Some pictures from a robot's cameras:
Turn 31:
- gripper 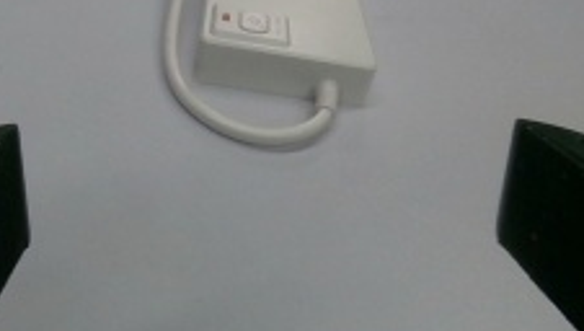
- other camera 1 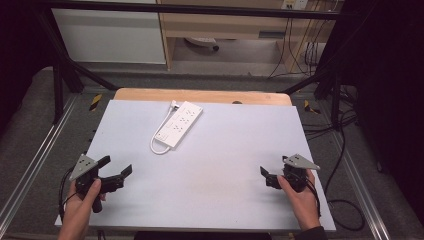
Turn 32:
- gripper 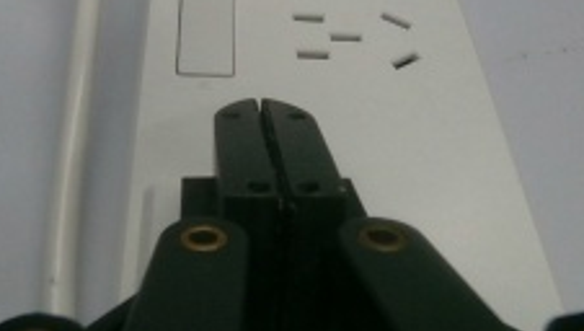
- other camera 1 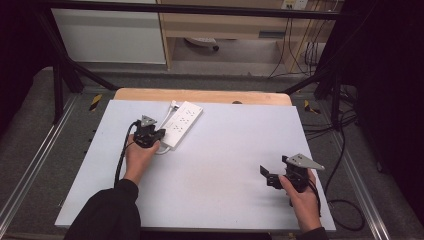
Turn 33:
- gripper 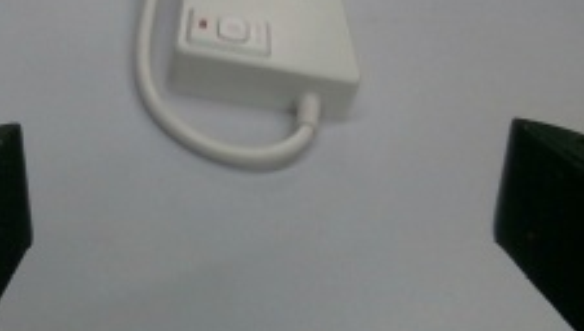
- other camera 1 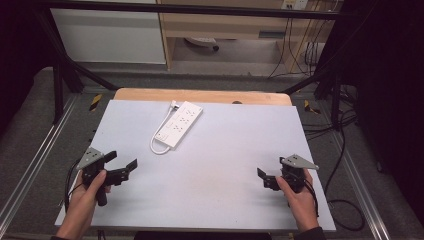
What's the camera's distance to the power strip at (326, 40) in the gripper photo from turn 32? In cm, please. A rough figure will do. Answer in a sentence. The distance between the lens and the power strip at (326, 40) in the gripper photo from turn 32 is 14 cm.
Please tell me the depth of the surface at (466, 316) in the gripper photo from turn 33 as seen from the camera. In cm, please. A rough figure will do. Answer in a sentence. Along the camera's viewing axis, the surface at (466, 316) in the gripper photo from turn 33 is 22 cm out.
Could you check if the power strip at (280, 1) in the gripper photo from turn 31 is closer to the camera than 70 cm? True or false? true
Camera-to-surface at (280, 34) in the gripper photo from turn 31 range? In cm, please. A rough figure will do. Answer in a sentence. The estimated depth of the surface at (280, 34) in the gripper photo from turn 31 from the camera is 27 cm.
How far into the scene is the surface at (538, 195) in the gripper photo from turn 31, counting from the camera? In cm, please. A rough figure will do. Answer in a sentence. The distance between the lens and the surface at (538, 195) in the gripper photo from turn 31 is 10 cm.
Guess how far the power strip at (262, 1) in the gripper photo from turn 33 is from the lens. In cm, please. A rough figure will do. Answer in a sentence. The camera sees the power strip at (262, 1) in the gripper photo from turn 33 at a depth of 28 cm.
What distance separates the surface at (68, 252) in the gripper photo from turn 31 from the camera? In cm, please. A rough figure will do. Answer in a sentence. The depth at the surface at (68, 252) in the gripper photo from turn 31 is 19 cm.
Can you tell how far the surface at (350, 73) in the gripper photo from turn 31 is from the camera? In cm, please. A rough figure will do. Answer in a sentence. The camera sees the surface at (350, 73) in the gripper photo from turn 31 at a depth of 27 cm.
